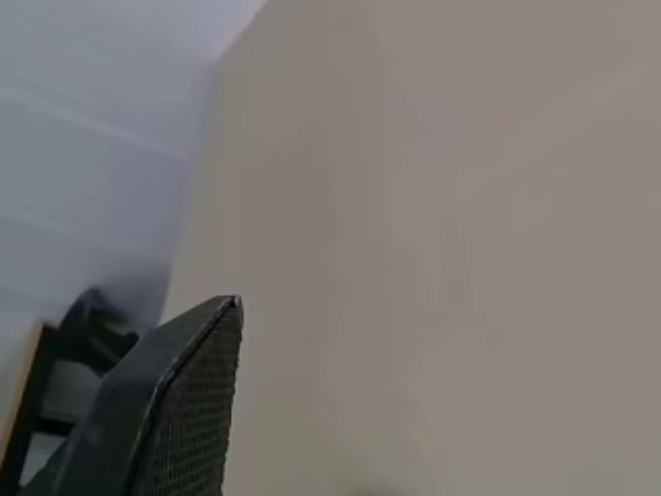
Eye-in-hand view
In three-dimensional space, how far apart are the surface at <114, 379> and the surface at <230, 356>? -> 0.8 inches
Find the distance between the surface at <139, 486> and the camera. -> 2.9 inches
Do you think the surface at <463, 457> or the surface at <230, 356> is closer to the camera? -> the surface at <230, 356>
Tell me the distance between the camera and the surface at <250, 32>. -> 31.3 inches
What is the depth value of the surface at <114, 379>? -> 3.4 inches
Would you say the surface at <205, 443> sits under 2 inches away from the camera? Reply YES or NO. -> NO
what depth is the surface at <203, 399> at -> 3.6 inches
